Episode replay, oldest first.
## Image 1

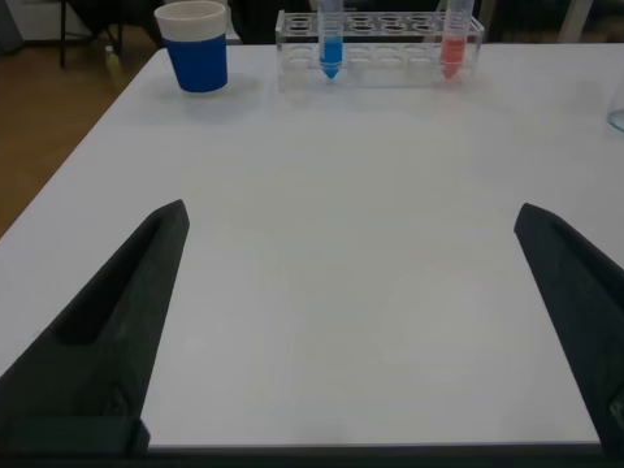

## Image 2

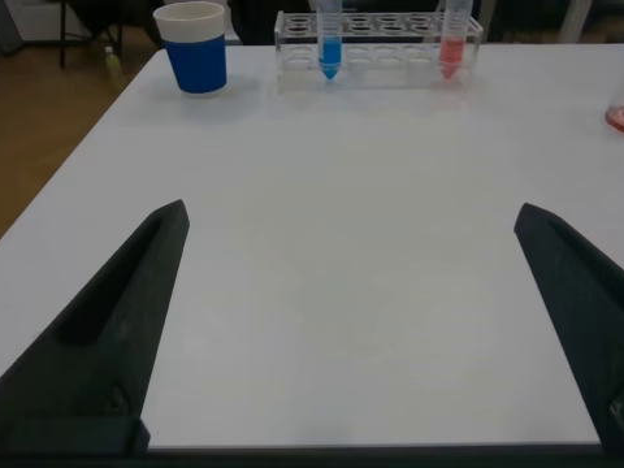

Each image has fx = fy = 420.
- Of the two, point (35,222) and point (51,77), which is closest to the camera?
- Point (35,222) is nearer.
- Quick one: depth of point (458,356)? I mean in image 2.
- The camera is 24.6 cm from point (458,356).
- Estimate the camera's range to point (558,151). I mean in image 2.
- Point (558,151) sits about 40.8 cm away.
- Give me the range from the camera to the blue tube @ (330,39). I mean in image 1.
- Its depth is about 48.1 cm.
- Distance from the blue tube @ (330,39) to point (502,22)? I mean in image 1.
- ~288.8 cm
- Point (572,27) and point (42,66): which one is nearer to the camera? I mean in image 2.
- Point (572,27), I think.
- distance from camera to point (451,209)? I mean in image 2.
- Close to 34.6 cm.
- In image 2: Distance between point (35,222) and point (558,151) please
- Somewhere around 47.8 cm.
